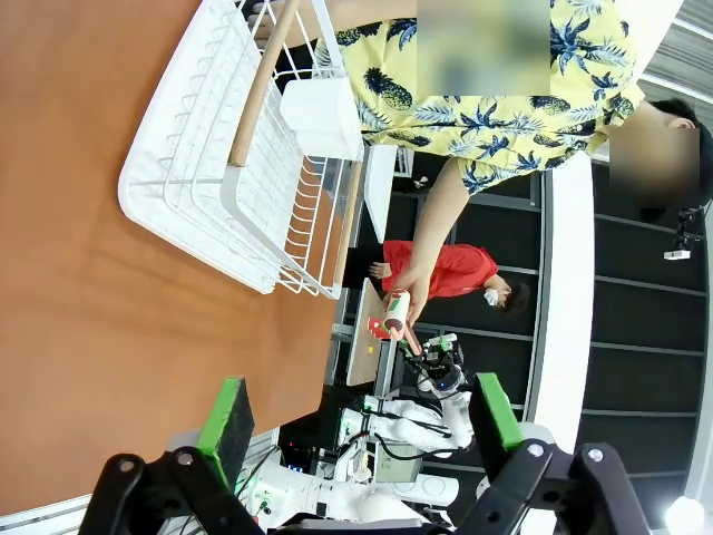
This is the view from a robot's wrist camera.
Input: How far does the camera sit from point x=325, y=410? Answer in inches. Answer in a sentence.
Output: It's roughly 82.1 in from the lens.
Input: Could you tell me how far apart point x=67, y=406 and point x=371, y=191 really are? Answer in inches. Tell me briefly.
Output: Around 48.6 in, point to point.
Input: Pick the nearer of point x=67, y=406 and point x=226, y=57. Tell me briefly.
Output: Point x=67, y=406, by the look of it.
